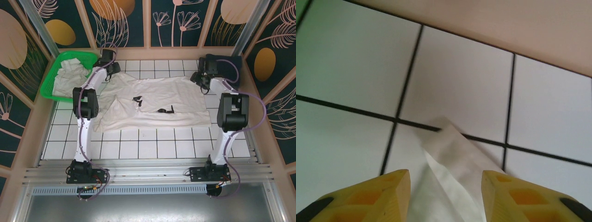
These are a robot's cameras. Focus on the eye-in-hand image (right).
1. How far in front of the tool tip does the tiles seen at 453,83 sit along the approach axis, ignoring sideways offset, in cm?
9.5
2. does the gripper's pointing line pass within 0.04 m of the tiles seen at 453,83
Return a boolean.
true
